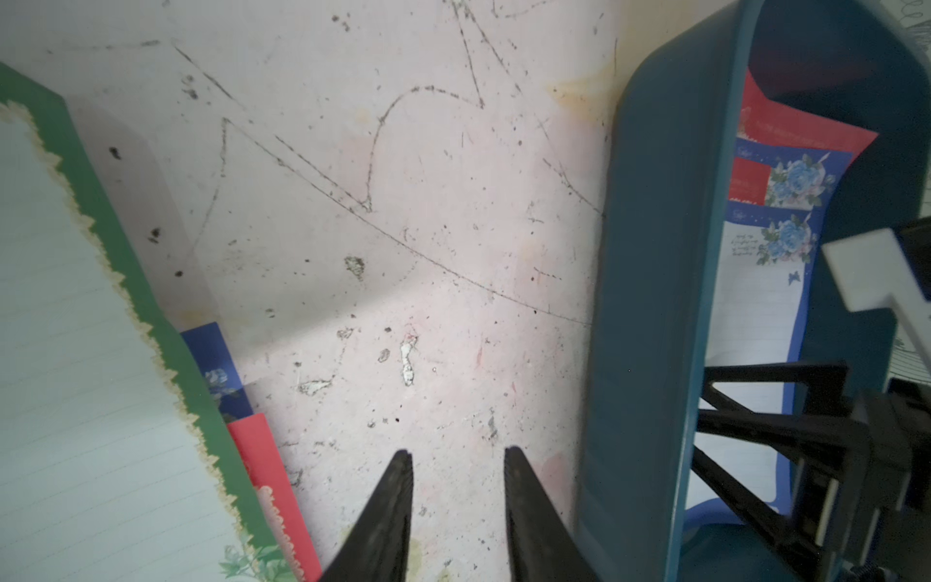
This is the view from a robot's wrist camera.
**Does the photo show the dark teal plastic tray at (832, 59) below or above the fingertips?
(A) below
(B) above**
(B) above

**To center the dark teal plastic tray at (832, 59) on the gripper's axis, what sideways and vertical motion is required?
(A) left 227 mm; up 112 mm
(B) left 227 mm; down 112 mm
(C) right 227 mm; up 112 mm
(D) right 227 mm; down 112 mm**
(C) right 227 mm; up 112 mm

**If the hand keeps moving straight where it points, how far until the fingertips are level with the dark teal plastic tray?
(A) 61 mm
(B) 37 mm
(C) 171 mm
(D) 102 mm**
(C) 171 mm

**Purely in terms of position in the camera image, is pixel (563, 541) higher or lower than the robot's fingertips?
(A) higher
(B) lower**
(B) lower

